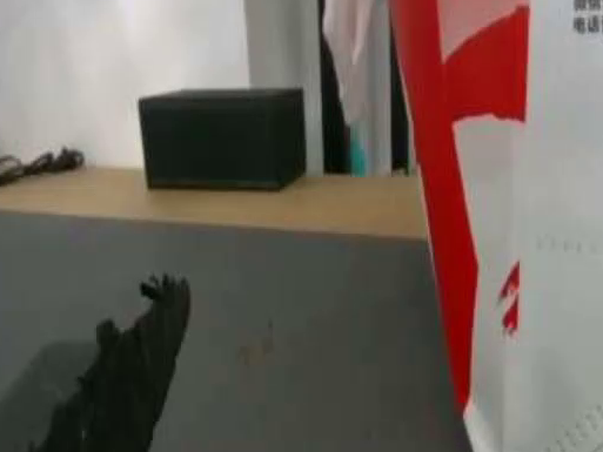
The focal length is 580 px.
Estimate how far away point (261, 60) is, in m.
0.923
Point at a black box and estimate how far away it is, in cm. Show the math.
Pixel: (208, 139)
Endpoints: (143, 141), (304, 138)
Size in pixels = sqrt((304 - 143)^2 + (141 - 138)^2) = 161 px
True size: about 22.5 cm
Depth = focal length * true size / size in pixels = 580 * 22.5 / 161 = 81.1 cm
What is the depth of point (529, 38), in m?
0.218
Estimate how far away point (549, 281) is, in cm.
23.5
